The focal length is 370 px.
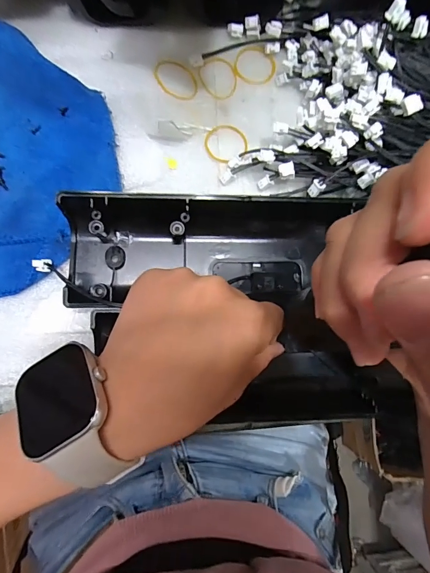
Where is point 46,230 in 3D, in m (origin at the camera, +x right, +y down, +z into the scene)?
(-0.111, -0.037, 0.241)

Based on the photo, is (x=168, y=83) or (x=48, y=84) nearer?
(x=48, y=84)

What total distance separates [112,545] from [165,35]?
0.418 meters

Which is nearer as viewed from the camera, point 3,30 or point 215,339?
point 215,339

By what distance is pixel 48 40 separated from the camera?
25.6 cm

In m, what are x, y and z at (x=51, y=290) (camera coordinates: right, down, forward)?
(-0.108, 0.003, 0.243)

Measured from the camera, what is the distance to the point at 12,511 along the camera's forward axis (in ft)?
0.549

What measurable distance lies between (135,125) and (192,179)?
0.172ft

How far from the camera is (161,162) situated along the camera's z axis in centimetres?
25.8

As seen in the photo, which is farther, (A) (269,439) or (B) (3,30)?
(A) (269,439)

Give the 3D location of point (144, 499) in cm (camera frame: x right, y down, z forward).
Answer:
(-6.9, 20.8, 35.9)

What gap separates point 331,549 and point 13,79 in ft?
1.585

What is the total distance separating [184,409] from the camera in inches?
6.59

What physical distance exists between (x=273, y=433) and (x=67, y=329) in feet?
1.017

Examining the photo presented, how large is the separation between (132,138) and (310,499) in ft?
1.252

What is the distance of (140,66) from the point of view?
262 mm

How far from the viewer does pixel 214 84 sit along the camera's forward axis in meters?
0.268

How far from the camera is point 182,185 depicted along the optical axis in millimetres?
261

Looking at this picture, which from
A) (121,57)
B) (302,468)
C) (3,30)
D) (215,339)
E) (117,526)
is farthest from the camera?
(302,468)

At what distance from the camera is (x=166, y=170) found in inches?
10.21

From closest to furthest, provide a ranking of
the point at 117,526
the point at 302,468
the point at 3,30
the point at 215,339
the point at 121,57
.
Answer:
1. the point at 215,339
2. the point at 3,30
3. the point at 121,57
4. the point at 117,526
5. the point at 302,468

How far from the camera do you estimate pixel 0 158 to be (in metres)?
0.242

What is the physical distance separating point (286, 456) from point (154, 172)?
34.9 centimetres
